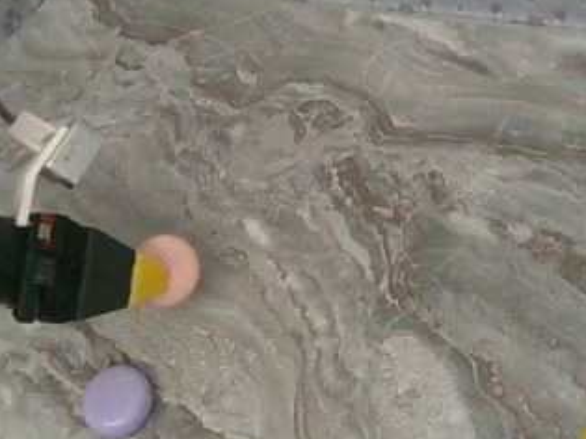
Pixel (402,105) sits 0.600 metres from the camera.
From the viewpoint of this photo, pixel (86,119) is 0.693 metres away.
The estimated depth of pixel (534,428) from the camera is 0.430 metres.
